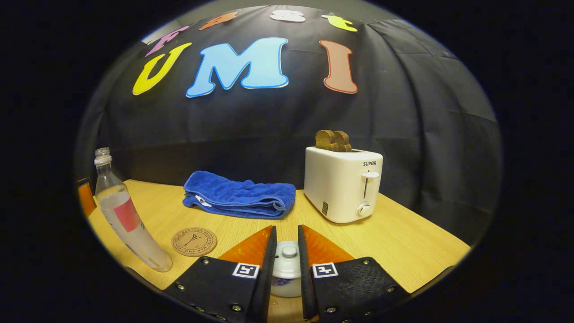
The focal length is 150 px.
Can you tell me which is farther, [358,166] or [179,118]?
[179,118]

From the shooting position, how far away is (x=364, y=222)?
0.251m

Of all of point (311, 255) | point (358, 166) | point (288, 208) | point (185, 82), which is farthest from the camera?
point (185, 82)

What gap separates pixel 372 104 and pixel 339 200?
0.484 metres

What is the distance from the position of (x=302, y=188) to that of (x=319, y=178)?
0.191 metres

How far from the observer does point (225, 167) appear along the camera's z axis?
439mm

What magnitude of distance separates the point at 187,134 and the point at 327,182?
457mm

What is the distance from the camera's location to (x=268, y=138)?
17.17 inches

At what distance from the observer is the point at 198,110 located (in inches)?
14.52

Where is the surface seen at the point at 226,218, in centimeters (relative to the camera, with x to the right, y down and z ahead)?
(-13.2, 13.2, 27.0)

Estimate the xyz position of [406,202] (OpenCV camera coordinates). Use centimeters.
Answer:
(47.5, 16.7, 40.4)

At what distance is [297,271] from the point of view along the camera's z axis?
7.3 cm

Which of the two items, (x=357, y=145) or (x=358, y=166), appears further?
(x=357, y=145)

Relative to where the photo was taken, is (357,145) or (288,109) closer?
(288,109)

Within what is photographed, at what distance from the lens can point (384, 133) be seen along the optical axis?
45.3 centimetres

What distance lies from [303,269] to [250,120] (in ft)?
1.418

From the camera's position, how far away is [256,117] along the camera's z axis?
1.348 feet

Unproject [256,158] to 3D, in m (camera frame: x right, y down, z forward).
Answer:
(-0.097, -0.026, 0.447)

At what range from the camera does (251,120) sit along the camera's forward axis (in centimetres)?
41.1

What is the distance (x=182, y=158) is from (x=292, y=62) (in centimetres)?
54.5

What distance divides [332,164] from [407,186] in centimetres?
42.6

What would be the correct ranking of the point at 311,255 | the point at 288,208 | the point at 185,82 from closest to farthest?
the point at 311,255, the point at 288,208, the point at 185,82

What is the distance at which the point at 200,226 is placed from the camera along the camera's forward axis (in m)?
0.225
